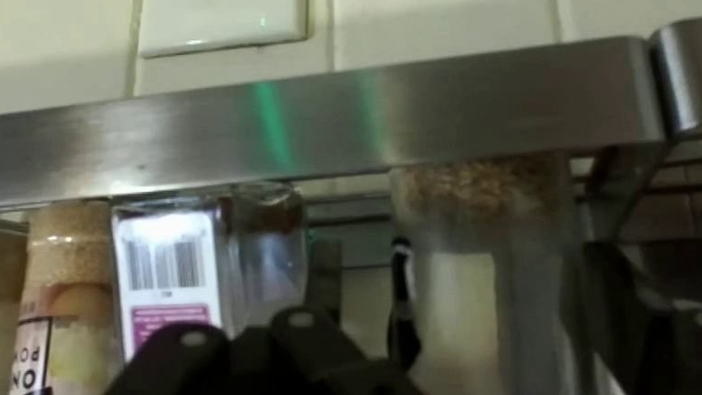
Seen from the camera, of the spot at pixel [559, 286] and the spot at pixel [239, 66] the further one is the spot at pixel [239, 66].
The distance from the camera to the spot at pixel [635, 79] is 0.140m.
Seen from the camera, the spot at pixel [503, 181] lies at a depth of 0.152m.
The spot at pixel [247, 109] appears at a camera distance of 0.153m.
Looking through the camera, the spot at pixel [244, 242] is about 0.170m away.
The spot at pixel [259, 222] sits 0.175m from the camera.
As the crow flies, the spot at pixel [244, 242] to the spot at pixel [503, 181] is 0.066m.
